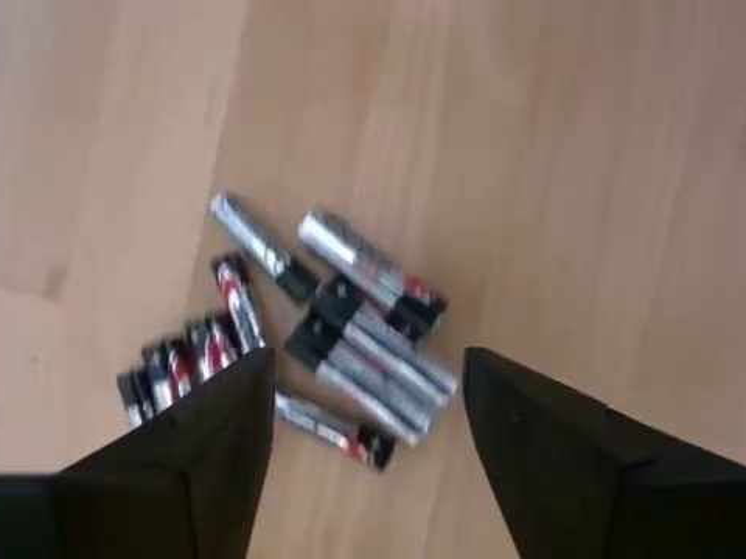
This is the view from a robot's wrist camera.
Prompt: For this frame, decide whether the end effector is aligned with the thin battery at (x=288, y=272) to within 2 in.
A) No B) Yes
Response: B) Yes

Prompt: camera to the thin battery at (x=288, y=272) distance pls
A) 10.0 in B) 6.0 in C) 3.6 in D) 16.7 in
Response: B) 6.0 in

